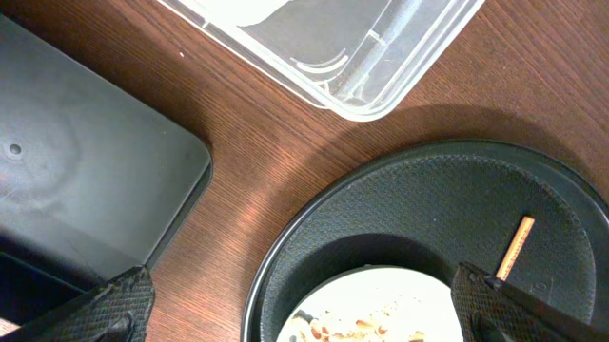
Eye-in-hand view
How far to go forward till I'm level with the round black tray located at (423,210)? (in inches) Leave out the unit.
6.2
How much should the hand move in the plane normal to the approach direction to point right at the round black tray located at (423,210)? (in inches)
right by 4.1 and down by 3.1
